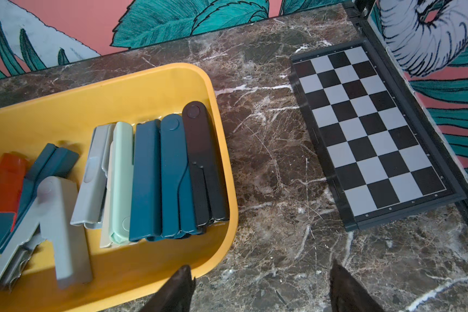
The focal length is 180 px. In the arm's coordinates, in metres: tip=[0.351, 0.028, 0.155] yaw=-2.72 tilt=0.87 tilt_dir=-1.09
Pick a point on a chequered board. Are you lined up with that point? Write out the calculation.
Chequered board: at (368, 134)
Where the gripper would land if it went straight down: (268, 262)
Offset right in the image ≈ 0.133 m
Offset up in the image ≈ 0.142 m
Image right, in the arm's axes = (cos(yaw), sin(yaw)) = (cos(-2.72), sin(-2.72)) = (-0.912, -0.409)
Image up, in the arm's axes = (-sin(yaw), cos(yaw)) = (0.409, -0.912)
Move = offset right × image right + offset up × image up = 0.133 × (-0.912, -0.409) + 0.142 × (0.409, -0.912) = (-0.063, -0.184) m
New position = tip + move = (0.351, 0.028) + (-0.063, -0.184) = (0.288, -0.156) m
Distance to move = √((-0.063)² + (-0.184)²) = 0.194 m
Lined up (within 0.02 m)? 0.194 ≥ 0.02, so no
